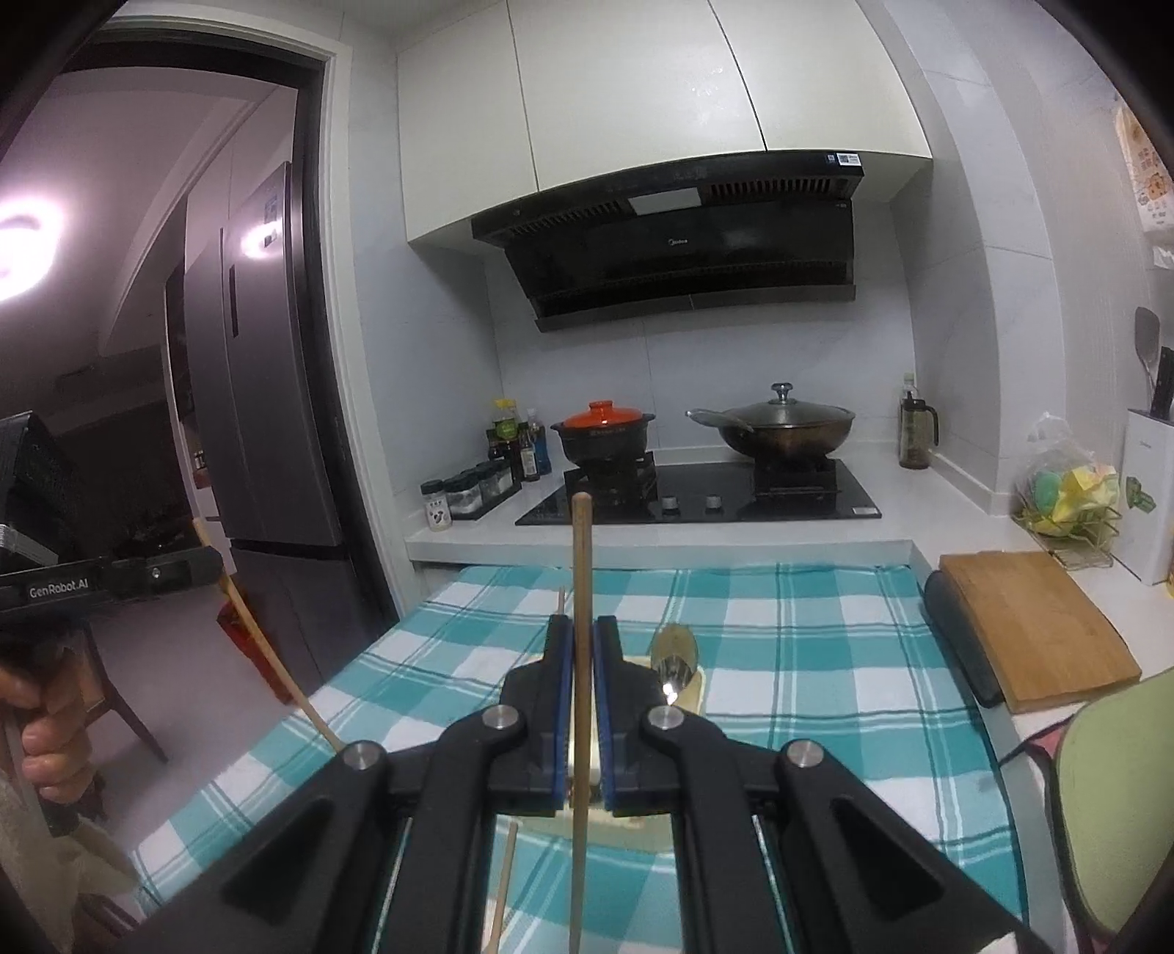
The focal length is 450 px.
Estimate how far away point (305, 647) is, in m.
1.301
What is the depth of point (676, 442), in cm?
128.7
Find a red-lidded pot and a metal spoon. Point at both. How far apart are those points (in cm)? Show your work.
Red-lidded pot: at (609, 432), depth: about 99.4 cm
Metal spoon: at (674, 647), depth: about 35.1 cm
Difference across the image: about 28.1 cm
Depth difference = 99.4 - 35.1 = 64.3 cm
Total distance = sqrt(difference across the image^2 + depth difference^2) = sqrt(28.1^2 + 64.3^2) = 70.2 cm
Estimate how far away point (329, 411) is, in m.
0.841
